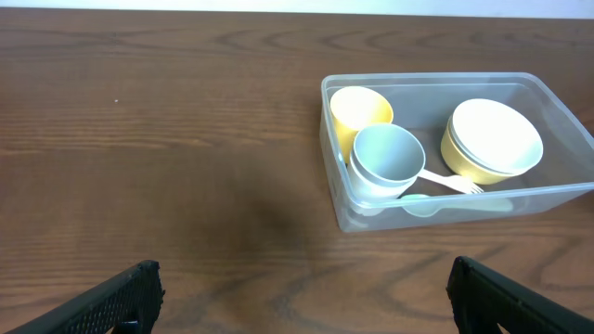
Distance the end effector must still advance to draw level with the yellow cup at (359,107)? Roughly 32.2 centimeters.
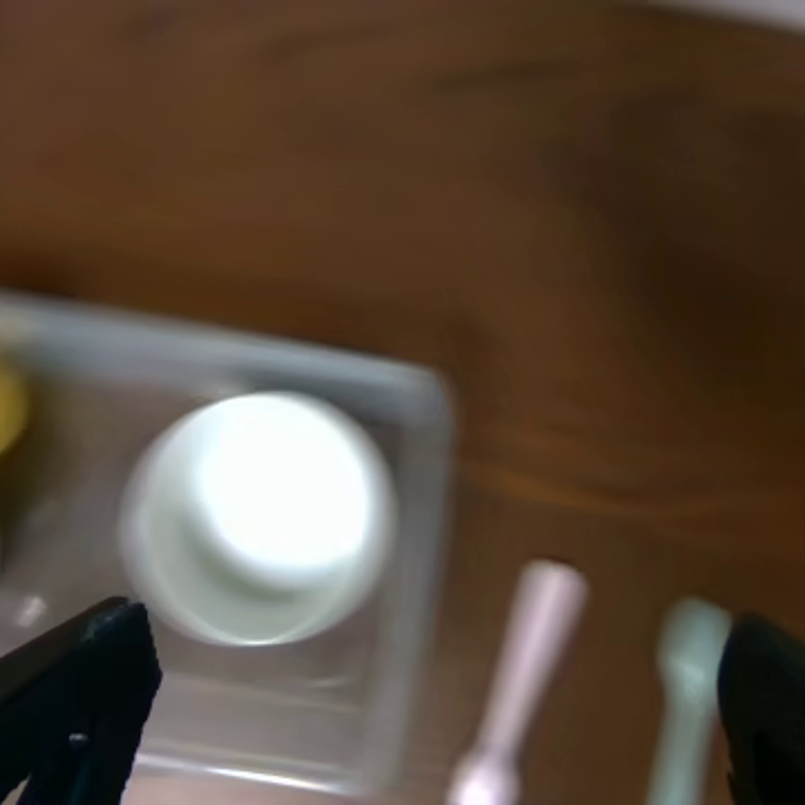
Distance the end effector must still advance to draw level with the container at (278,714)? Roughly 21.6 centimeters.
